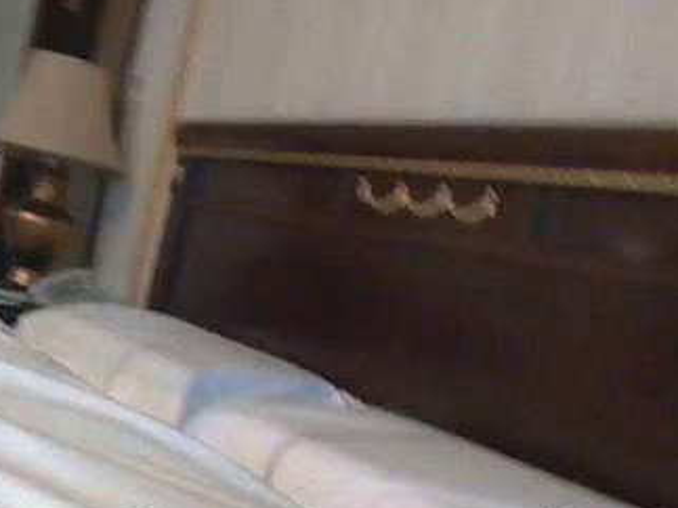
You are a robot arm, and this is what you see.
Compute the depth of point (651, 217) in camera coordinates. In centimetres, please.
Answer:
about 115.3 centimetres
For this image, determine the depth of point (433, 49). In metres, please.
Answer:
about 1.619 metres
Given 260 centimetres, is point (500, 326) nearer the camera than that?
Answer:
yes
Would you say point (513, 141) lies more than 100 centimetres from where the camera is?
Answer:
yes
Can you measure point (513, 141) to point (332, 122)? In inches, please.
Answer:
about 18.8 inches
